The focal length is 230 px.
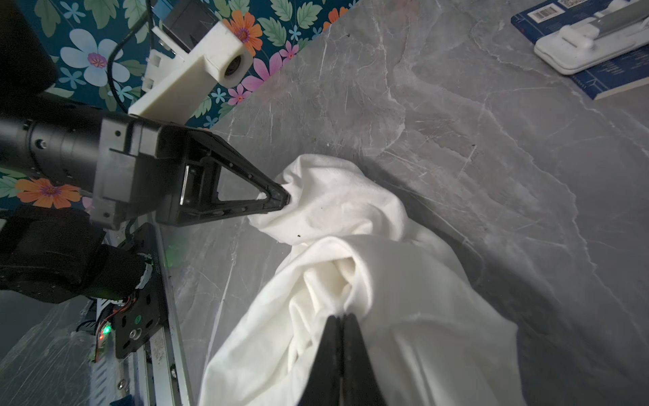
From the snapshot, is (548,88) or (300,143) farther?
(300,143)

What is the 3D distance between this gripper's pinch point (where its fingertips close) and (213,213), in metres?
0.13

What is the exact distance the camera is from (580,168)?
0.741 feet

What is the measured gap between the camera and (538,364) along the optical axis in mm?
172

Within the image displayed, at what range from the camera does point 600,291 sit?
0.589 ft

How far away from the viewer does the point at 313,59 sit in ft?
1.69

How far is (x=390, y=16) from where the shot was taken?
19.24 inches

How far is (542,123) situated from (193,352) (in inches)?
18.98

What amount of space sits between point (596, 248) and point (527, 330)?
9.0 centimetres

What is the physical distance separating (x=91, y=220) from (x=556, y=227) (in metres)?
0.35

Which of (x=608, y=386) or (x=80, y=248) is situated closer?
(x=608, y=386)

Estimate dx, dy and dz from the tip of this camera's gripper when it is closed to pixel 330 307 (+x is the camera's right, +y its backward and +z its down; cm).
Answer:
(-0.3, -0.7, -0.4)

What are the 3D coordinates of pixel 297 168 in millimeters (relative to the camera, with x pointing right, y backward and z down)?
(-42, -229, -26)

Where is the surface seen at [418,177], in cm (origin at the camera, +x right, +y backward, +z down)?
(9.8, -28.3, -2.1)

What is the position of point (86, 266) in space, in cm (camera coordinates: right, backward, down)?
(-30.8, -27.6, 8.0)

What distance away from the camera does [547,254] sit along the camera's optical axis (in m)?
0.20

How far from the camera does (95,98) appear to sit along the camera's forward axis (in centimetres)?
45.4

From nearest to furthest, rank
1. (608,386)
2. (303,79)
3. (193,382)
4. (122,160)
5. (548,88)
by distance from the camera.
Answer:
1. (122,160)
2. (608,386)
3. (193,382)
4. (548,88)
5. (303,79)

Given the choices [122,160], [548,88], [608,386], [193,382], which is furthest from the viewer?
[548,88]

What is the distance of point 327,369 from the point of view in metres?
0.07

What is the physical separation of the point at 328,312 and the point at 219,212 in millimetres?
119

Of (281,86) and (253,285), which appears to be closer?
(253,285)

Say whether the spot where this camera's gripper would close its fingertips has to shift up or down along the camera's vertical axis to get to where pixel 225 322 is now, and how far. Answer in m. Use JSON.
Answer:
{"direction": "down", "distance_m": 0.094}

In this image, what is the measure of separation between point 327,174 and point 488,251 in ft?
0.56

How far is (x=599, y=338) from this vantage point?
0.551ft

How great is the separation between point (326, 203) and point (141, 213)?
138 millimetres

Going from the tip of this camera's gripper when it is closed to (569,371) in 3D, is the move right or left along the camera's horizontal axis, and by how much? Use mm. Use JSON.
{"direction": "right", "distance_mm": 168}
